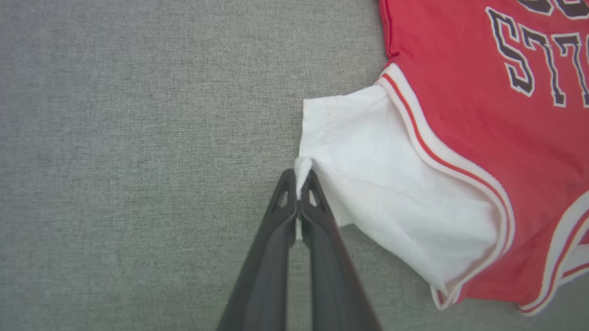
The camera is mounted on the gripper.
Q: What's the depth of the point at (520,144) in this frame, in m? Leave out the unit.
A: 0.149
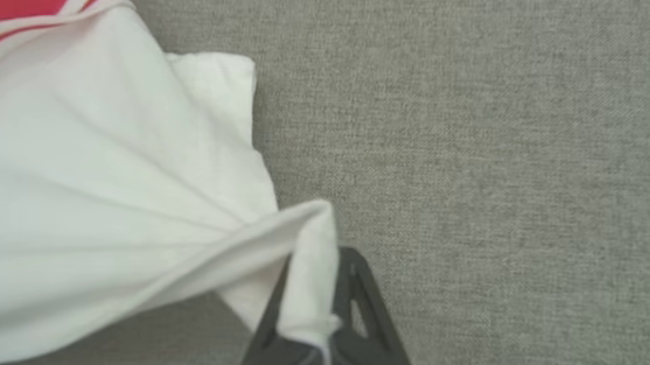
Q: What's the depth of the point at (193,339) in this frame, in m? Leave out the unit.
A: 0.166
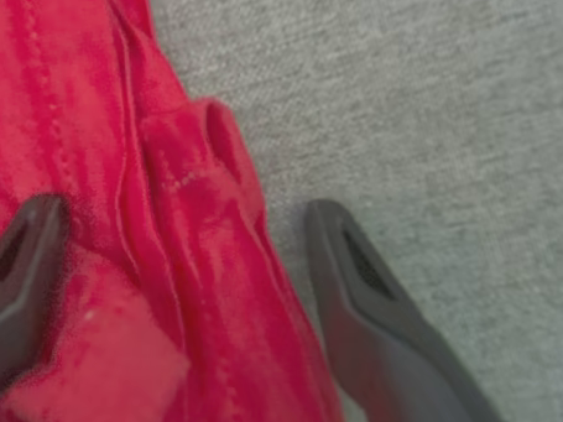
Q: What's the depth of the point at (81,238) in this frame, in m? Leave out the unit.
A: 0.097
